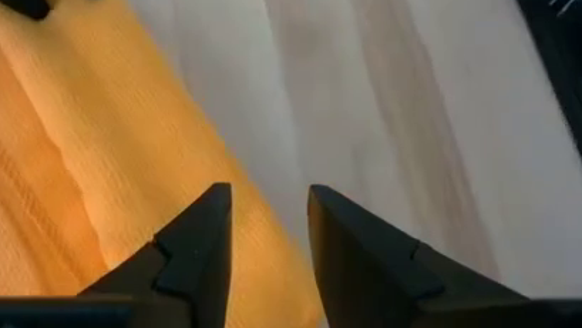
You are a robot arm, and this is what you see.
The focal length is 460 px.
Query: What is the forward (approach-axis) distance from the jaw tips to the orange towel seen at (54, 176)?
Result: 7 cm
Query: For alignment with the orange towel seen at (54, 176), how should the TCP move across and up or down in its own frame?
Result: 8 cm left, then 3 cm down
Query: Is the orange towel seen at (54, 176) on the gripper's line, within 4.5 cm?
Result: no
